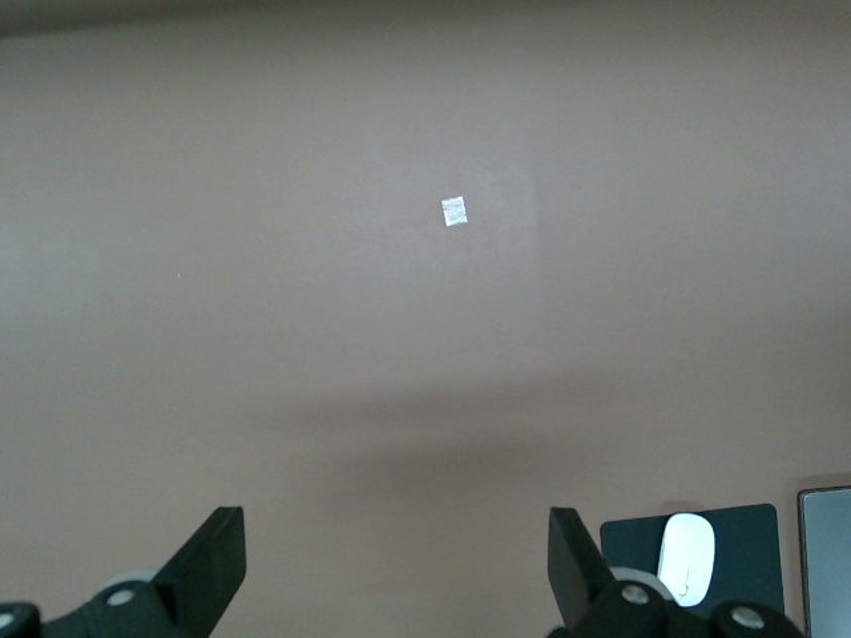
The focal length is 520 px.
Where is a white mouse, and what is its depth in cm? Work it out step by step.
Position in the image: (686, 557)
Opposite edges: (659, 556), (713, 564)
Span in the image = √((713 - 659)² + (564 - 556)²) = 55 px
Actual span ≈ 6.3 cm
Distance = focal length · actual span / span in the image = 520 · 6.3 / 55 = 59.6 cm
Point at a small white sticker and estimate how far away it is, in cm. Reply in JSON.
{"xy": [454, 206], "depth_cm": 58.1}
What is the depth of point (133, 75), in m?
0.577
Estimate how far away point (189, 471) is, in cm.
61.3
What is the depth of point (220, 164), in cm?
58.3
